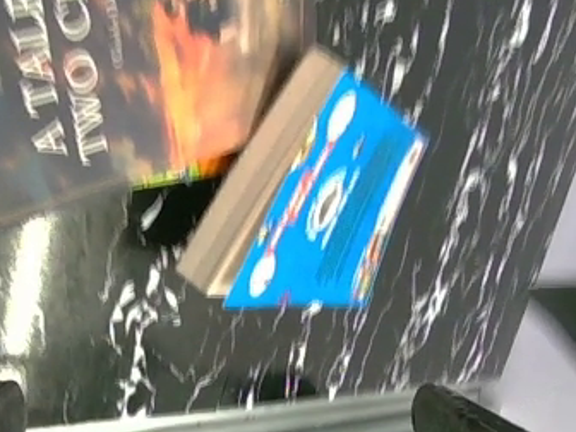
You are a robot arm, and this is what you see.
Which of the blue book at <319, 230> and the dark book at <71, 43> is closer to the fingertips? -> the dark book
